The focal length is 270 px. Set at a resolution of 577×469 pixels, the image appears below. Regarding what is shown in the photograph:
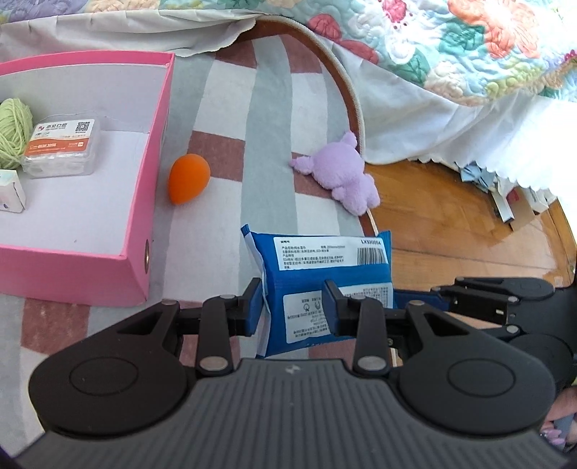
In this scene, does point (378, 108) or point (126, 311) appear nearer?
point (126, 311)

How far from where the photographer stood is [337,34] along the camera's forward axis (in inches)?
10.86

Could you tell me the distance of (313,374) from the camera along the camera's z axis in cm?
5.6

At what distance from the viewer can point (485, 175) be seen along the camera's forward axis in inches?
21.66

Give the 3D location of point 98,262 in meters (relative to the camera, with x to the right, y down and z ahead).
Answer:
(-0.092, 0.019, 0.104)

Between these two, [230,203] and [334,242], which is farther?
[230,203]

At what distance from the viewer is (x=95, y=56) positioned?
0.168m

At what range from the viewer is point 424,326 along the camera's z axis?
0.240ft

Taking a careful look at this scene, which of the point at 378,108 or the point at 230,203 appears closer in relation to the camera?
the point at 230,203

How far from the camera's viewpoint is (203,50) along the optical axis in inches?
12.50

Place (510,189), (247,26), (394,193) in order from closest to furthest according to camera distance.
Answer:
(247,26) < (394,193) < (510,189)

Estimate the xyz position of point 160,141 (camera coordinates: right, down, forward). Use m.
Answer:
(-0.115, -0.071, 0.211)

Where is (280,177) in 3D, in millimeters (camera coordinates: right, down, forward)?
(-13, -54, 322)

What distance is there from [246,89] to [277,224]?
21.1cm

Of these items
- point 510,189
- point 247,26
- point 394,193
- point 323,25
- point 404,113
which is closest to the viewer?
point 323,25

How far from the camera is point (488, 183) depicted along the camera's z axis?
22.40 inches

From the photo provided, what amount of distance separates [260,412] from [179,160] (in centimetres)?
23.8

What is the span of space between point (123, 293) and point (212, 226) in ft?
0.393

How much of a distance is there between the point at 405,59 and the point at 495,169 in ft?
1.155

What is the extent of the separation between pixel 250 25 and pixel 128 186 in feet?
0.884

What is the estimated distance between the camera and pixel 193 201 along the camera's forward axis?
0.259 meters

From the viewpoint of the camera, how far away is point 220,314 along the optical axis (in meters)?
0.090

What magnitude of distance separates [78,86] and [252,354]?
31.5cm
